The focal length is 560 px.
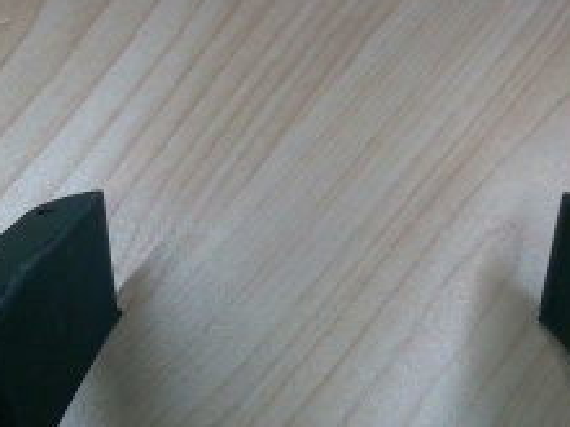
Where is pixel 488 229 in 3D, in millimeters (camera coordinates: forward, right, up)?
(108, 39, -3)

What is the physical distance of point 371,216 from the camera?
110mm

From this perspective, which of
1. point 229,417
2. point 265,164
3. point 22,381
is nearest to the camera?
point 22,381

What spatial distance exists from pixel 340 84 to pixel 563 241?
59 millimetres

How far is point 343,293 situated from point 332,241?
1.0 cm

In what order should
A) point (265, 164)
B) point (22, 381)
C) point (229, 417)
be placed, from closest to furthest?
point (22, 381) → point (229, 417) → point (265, 164)

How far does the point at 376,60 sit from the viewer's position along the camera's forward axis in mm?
127

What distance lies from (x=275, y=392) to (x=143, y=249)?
3.6 cm

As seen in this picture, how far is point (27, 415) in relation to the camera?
0.219ft

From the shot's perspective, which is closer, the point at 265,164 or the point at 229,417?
the point at 229,417

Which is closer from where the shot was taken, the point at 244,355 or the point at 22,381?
the point at 22,381

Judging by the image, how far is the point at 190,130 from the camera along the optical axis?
0.119m

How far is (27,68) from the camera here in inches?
4.98

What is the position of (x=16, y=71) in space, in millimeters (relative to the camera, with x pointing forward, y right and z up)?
(126, -60, 32)

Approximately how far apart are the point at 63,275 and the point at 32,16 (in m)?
0.086

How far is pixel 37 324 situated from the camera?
0.069 metres

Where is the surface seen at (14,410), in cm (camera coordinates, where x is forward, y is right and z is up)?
(6.4, -3.1, -2.3)

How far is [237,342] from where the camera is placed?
9.8 cm

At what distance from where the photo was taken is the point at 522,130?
11.9cm

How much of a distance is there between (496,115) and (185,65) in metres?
0.069

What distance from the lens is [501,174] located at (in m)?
0.114

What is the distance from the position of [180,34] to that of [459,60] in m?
0.064

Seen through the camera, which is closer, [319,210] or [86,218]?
[86,218]
